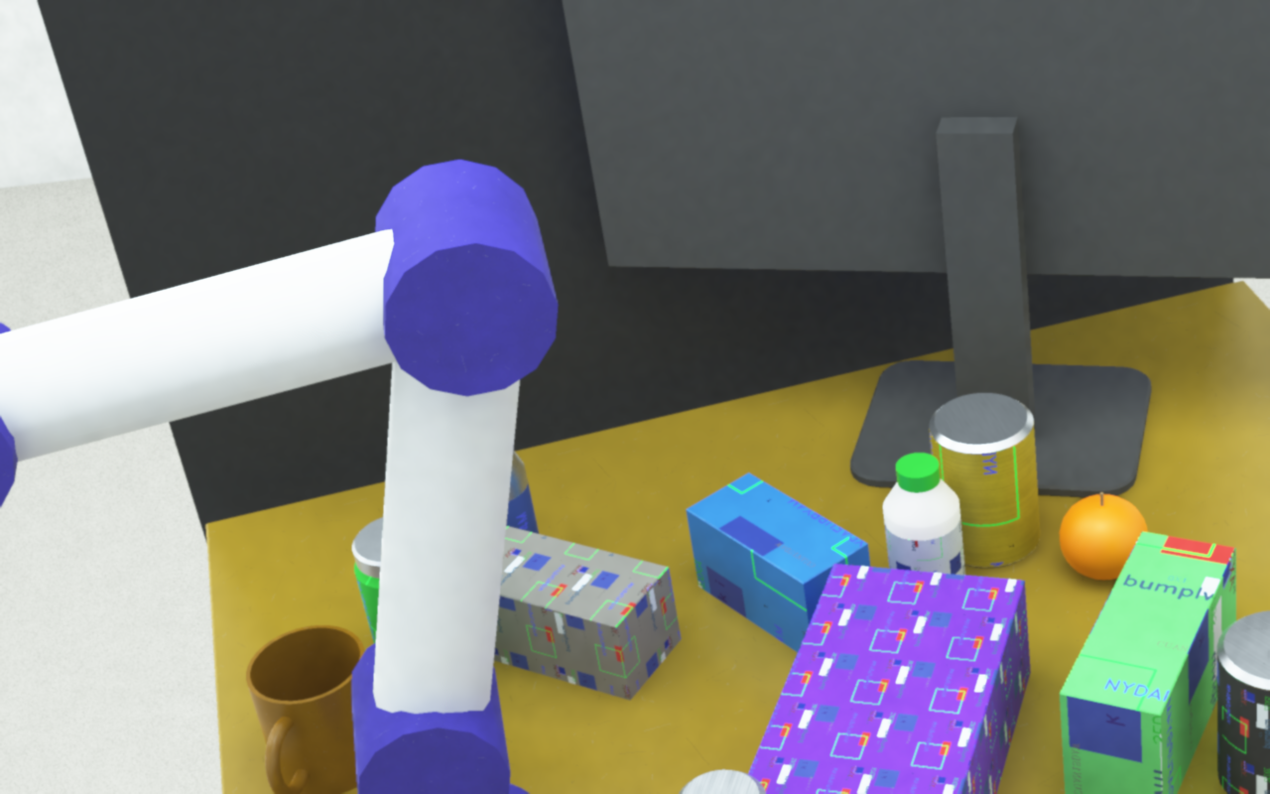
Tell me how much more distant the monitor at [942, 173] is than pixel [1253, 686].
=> Around 0.29 m, I think.
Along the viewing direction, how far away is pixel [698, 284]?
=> That's 1.85 m.
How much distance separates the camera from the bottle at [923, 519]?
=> It's about 1.55 m away.
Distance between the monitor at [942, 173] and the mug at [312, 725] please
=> approx 0.60 m
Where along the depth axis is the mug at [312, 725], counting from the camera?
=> It's roughly 1.49 m from the lens.
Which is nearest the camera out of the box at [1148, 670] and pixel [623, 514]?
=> The box at [1148, 670] is the nearer one.
